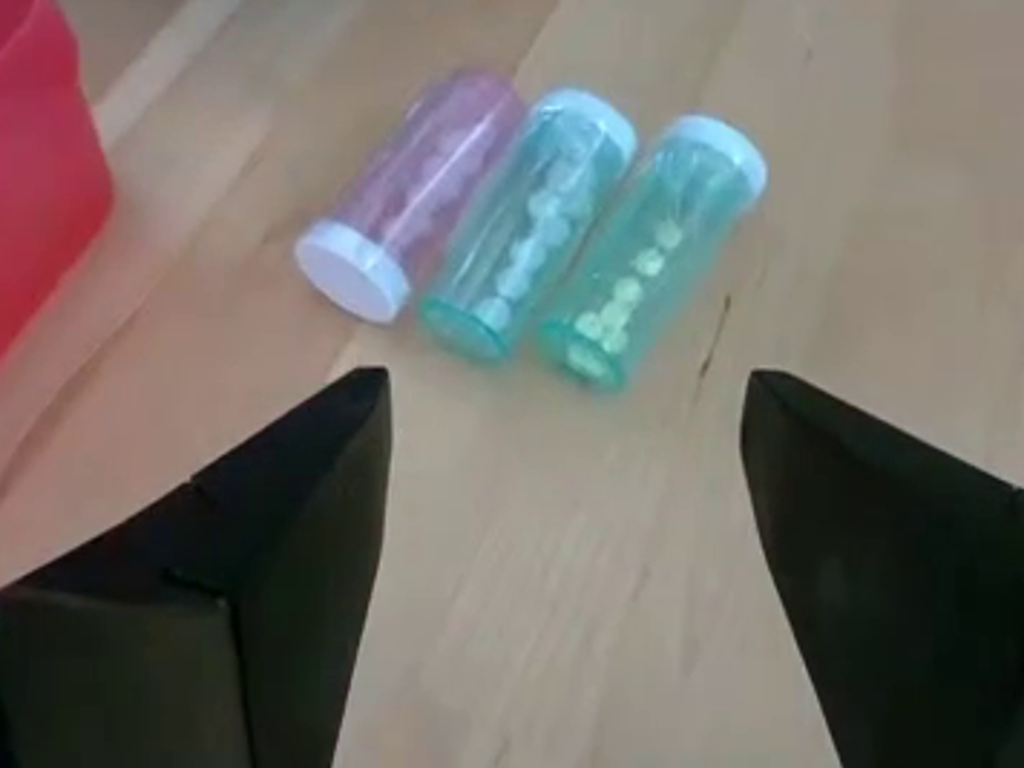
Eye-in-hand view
<question>Placing a thin print of this photo face up on a lightbox and looking down, which side would the teal-tinted bottle at (691, 194) appear on: left or right? Format: JSON</question>
<answer>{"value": "right"}</answer>
<question>Reading this photo right to left, which comes first, the teal-tinted bottle at (691, 194) or the pale round cap at (352, 271)? Format: JSON</question>
<answer>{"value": "the teal-tinted bottle"}</answer>
<question>If you stood in front of the camera looking at it, would the pale round cap at (352, 271) be on your left? Format: JSON</question>
<answer>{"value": "no"}</answer>
